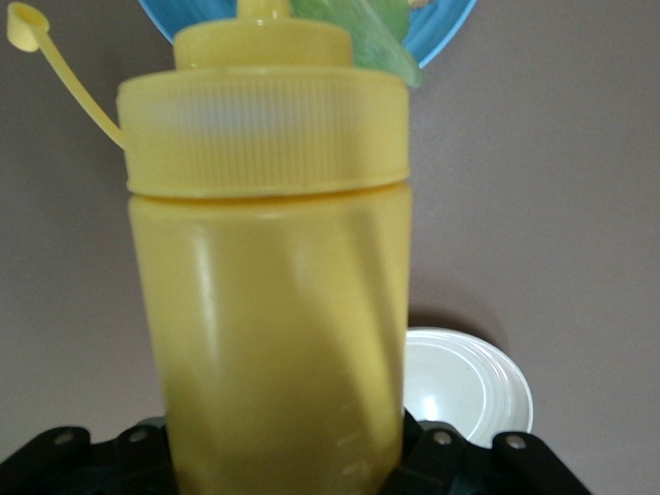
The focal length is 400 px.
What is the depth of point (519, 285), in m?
0.307
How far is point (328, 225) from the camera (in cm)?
6.8
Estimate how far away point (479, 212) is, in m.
0.283
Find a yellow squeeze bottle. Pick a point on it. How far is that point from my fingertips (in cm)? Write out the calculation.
Where the fingertips would meet: at (306, 394), depth ≈ 16.4 cm
Yellow squeeze bottle: at (266, 146), depth ≈ 6.3 cm
Forward = object depth − fingertip depth = 6.3 − 16.4 = -10.1 cm
Right of the fingertips ≈ 0.0 cm
Down from the fingertips ≈ -7.6 cm
Distance = √(forward² + right² + down²) = √((-10.1)² + 0.0² + (-7.6)²) = 12.6 cm
